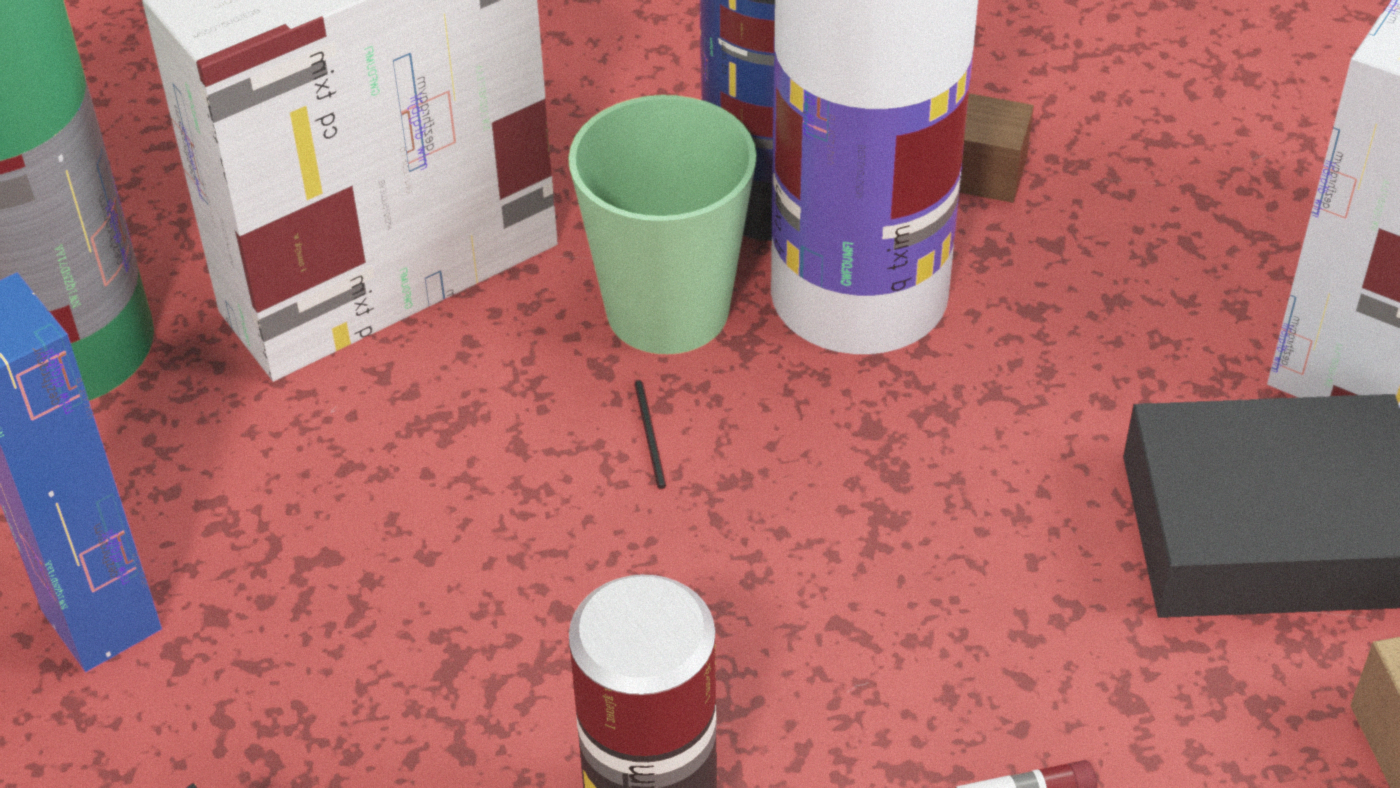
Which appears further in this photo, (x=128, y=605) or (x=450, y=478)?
(x=450, y=478)

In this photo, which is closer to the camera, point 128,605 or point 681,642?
point 681,642

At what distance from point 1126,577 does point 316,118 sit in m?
0.410

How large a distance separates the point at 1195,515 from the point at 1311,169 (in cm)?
28.4

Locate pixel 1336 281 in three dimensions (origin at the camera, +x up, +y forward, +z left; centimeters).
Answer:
(5.0, 100.3, -28.4)

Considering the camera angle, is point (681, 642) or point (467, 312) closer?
point (681, 642)

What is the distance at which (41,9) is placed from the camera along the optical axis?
93.0cm

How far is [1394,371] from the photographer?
1019mm

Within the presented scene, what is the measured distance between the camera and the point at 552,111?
1.208 meters

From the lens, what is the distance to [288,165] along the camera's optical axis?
3.271 ft

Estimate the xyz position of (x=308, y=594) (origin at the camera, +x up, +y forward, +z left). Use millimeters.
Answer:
(-88, 993, 173)

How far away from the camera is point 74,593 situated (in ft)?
3.054

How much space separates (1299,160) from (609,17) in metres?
0.384

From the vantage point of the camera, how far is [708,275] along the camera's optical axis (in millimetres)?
1047

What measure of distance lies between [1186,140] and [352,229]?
1.459 ft

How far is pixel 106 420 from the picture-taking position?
1.064 m

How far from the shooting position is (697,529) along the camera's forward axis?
3.329ft
